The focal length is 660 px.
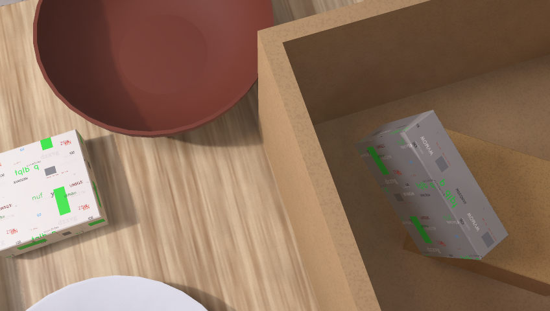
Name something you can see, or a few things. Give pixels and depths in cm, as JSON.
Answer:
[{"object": "box", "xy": [431, 188], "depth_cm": 42.0}, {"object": "bowl", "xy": [150, 59], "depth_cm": 57.7}]

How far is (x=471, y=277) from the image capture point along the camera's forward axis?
52.4 centimetres

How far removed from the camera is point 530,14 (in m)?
0.486

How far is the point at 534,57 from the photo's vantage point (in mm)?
582

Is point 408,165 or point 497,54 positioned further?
point 497,54

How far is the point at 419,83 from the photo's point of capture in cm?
55.0

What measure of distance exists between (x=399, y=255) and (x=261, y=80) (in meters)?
0.186

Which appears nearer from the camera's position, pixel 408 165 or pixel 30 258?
pixel 408 165

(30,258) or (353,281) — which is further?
(30,258)

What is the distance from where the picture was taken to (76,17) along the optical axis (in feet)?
1.861

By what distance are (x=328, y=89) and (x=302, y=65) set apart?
0.061 metres

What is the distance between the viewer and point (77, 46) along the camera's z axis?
564 mm

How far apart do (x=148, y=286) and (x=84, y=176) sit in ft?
0.327

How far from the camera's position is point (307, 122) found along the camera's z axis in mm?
384

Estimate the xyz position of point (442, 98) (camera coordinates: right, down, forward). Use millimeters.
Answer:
(144, -49, 572)

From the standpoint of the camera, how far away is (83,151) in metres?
0.529

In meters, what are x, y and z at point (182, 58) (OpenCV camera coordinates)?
(-0.080, -0.084, 0.578)

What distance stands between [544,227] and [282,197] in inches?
7.93
